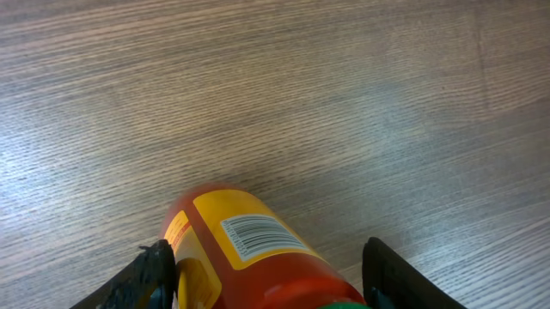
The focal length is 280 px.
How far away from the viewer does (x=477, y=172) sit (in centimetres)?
26.2

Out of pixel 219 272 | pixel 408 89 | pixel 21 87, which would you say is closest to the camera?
pixel 219 272

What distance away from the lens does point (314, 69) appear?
0.722ft

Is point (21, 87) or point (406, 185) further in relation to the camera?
point (406, 185)

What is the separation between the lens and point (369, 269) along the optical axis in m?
0.091

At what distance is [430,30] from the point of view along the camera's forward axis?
0.804 ft

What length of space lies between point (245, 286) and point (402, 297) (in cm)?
3.9

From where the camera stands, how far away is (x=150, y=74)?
19.2 cm

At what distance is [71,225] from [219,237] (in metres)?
0.149

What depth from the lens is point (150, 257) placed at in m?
0.079

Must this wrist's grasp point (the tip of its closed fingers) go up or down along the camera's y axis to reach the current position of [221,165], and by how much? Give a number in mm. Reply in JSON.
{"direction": "up", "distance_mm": 26}

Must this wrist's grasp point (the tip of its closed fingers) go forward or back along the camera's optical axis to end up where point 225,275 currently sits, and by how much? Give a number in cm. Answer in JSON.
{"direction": "back", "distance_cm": 2.0}

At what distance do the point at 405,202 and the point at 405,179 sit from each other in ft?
0.065

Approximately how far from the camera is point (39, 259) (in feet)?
0.587

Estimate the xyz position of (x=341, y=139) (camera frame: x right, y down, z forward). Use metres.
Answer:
(0.054, -0.013, 0.228)

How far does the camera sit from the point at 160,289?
3.28 inches

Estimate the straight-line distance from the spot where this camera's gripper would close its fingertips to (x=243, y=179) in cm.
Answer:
11.7

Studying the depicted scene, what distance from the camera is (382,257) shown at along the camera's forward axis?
7.9 centimetres

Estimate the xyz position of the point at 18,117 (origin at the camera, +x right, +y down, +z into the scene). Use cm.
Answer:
(-16.2, -2.4, 17.4)

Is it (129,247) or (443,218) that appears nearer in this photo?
(129,247)

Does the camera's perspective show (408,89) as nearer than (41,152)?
No

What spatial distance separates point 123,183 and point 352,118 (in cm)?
17.9

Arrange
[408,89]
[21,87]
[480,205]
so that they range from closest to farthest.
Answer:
[21,87]
[408,89]
[480,205]

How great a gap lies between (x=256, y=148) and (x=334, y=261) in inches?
4.46

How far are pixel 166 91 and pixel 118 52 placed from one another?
0.129ft

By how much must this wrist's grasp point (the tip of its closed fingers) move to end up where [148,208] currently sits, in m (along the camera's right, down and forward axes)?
(-0.088, 0.003, 0.099)

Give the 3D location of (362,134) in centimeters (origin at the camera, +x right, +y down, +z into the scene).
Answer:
(7.2, -1.8, 23.2)
